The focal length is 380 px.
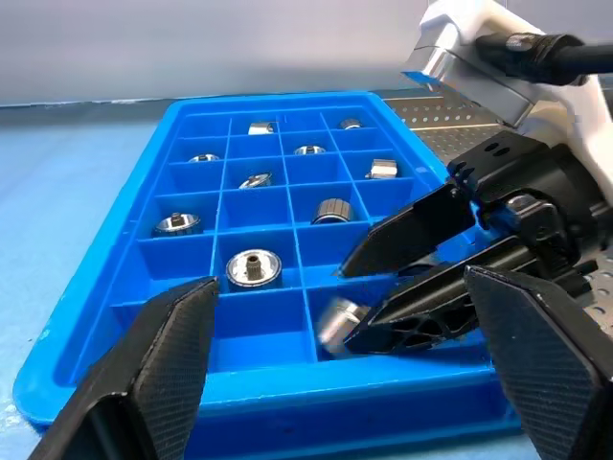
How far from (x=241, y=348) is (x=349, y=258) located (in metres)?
0.074

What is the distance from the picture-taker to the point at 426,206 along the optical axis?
17.8 cm

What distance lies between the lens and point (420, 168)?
25.9 centimetres

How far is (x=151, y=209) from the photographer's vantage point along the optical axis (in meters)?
0.245

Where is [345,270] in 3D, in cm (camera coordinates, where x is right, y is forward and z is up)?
(2.0, 19.3, -1.9)

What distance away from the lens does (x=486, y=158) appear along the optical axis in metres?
0.153

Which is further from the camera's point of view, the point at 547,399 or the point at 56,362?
the point at 56,362

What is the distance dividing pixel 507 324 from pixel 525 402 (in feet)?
0.053

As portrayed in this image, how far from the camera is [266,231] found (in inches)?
9.08

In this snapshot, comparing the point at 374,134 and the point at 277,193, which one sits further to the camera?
the point at 374,134

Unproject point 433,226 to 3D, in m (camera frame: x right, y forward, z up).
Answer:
(0.060, 0.179, 0.003)

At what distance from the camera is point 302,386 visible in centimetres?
12.8

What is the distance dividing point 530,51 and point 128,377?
0.130m

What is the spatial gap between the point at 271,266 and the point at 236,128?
21.1cm

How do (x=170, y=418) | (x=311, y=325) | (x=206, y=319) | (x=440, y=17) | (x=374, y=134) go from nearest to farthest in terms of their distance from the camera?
(x=170, y=418) → (x=206, y=319) → (x=440, y=17) → (x=311, y=325) → (x=374, y=134)

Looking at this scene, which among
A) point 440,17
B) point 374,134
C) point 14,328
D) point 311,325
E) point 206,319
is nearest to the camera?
point 206,319

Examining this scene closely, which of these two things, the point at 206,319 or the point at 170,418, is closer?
the point at 170,418

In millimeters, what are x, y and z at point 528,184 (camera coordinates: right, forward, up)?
(79, 134, 17)

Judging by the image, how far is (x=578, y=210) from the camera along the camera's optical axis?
5.03 inches

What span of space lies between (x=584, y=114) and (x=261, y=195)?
191 millimetres

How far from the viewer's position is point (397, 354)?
13.6 centimetres

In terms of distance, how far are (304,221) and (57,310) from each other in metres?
0.162

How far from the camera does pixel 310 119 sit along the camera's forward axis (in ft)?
1.284
